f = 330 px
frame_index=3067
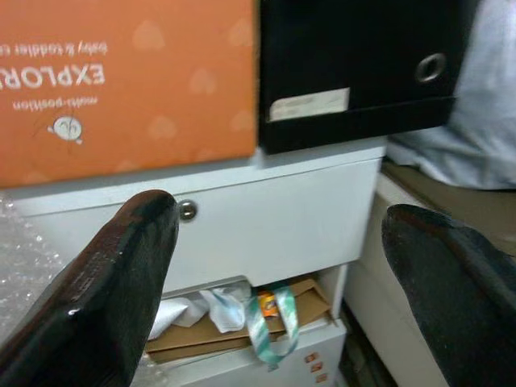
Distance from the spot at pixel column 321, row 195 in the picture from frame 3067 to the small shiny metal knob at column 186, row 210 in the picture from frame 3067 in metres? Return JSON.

{"result_m": 0.146}

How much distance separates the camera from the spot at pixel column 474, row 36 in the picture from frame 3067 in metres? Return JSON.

{"result_m": 0.344}

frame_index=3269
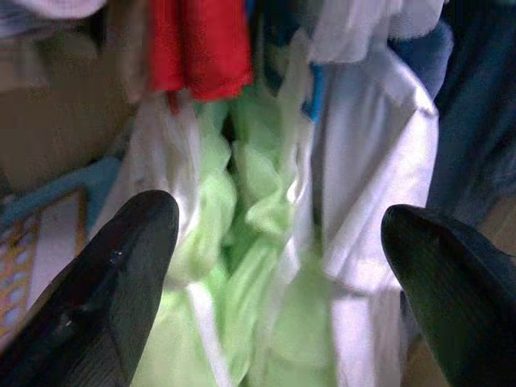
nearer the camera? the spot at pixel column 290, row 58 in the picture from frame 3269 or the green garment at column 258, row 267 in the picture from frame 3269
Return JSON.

{"result": "spot at pixel column 290, row 58 in the picture from frame 3269"}

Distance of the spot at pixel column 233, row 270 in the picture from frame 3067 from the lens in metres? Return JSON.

{"result_m": 0.383}

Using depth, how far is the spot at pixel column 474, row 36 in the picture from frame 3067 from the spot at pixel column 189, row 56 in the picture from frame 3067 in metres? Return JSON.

{"result_m": 0.303}

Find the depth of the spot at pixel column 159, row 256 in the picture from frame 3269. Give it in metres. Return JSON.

{"result_m": 0.086}

